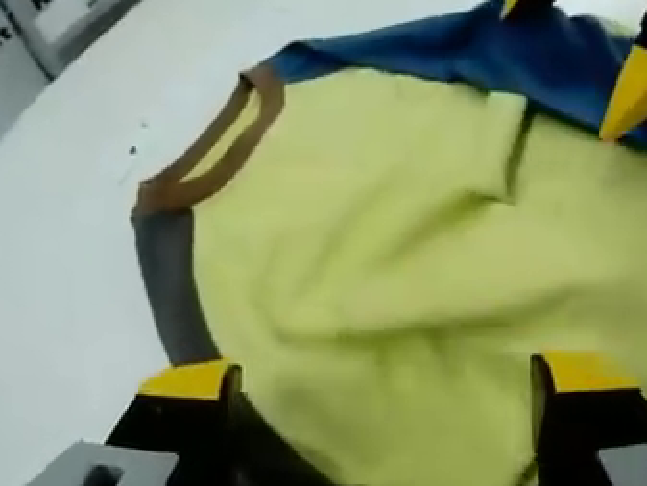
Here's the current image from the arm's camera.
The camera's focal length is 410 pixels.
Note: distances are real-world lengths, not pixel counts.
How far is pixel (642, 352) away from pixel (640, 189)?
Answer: 0.082 m.
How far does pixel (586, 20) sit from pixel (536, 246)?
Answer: 0.174 m.
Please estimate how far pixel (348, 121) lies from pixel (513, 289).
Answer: 0.146 m.
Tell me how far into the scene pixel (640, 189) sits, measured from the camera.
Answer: 0.148 m.
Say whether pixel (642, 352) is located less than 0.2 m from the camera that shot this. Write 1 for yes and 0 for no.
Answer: 1
